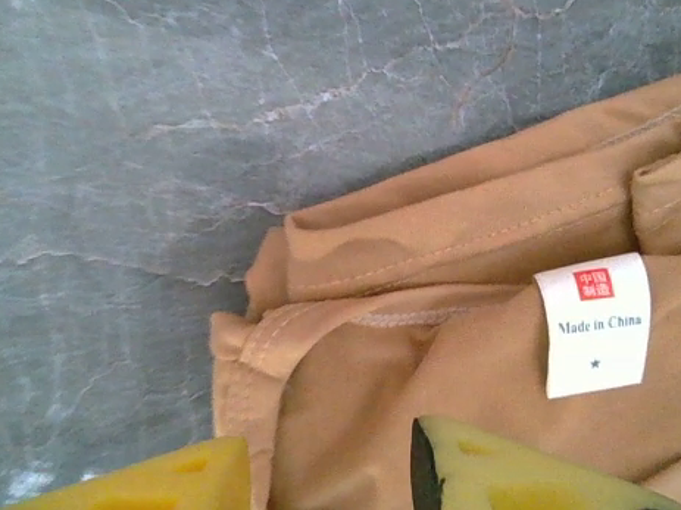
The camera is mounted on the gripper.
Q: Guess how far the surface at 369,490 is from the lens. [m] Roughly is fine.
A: 0.15 m
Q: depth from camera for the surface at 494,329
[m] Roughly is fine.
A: 0.15 m
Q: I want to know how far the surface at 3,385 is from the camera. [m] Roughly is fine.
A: 0.15 m
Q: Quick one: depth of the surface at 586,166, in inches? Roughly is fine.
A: 6 in
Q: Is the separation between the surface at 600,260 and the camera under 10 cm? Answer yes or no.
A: no
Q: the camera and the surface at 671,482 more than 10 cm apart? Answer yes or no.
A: yes
